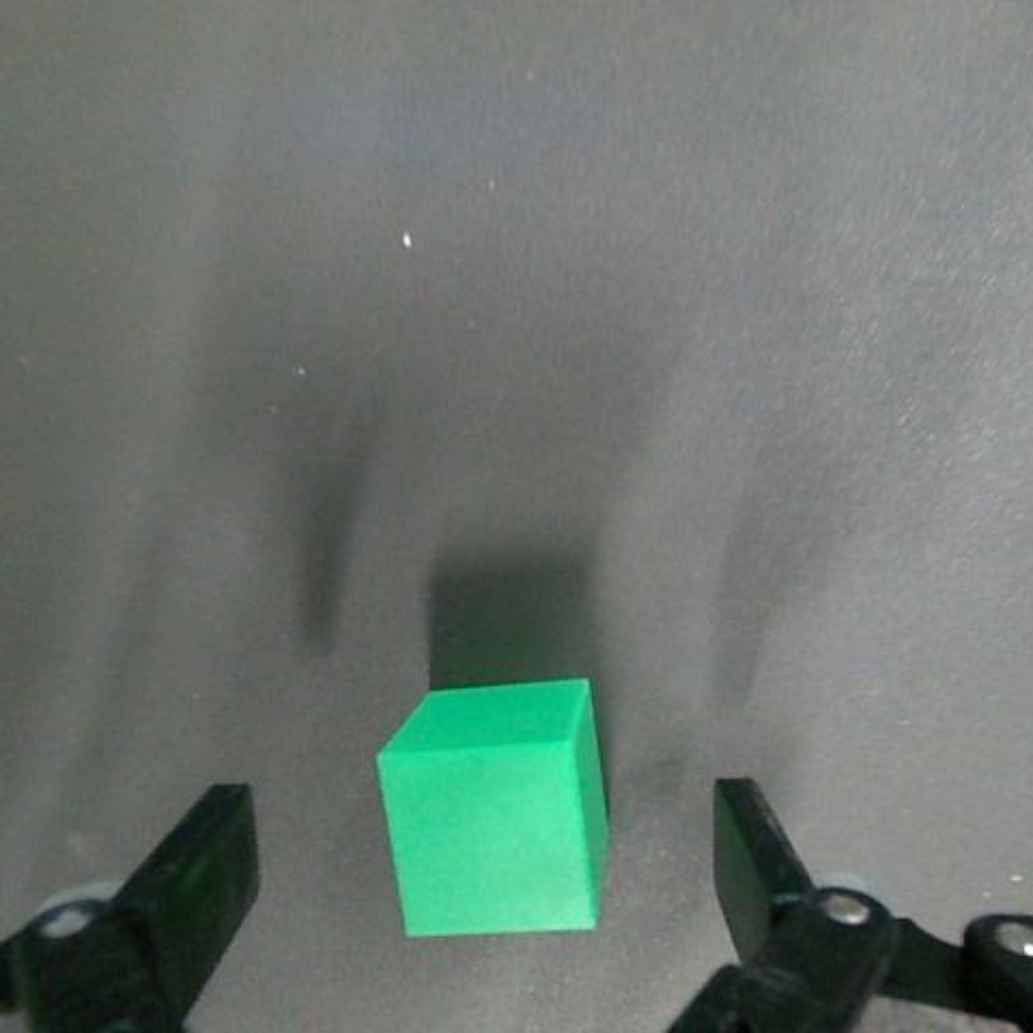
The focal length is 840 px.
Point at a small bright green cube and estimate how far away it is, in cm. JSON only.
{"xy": [493, 790], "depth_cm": 14.6}
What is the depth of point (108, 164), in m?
0.173
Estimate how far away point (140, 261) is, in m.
0.175
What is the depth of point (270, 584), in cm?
18.2
